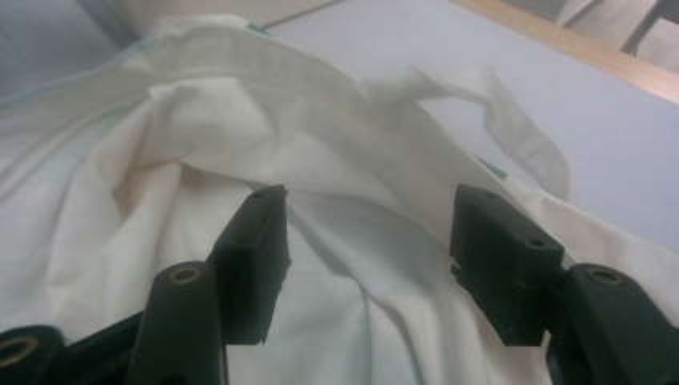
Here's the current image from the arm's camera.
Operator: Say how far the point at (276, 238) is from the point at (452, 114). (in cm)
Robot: 23.2
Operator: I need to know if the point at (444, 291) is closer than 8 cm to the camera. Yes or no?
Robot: No
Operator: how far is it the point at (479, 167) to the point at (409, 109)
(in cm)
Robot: 2.9
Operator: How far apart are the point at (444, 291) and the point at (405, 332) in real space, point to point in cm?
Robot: 2.6
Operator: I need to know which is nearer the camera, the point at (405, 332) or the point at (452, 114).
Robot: point at (405, 332)
